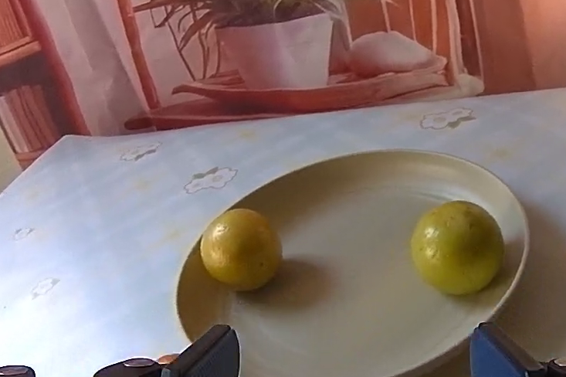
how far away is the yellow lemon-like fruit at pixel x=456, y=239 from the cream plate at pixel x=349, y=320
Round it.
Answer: 7 centimetres
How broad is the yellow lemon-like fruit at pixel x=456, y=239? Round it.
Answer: 5 centimetres
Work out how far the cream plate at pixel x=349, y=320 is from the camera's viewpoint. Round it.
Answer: 29 centimetres
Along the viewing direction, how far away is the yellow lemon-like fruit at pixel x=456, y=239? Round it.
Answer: 27 centimetres
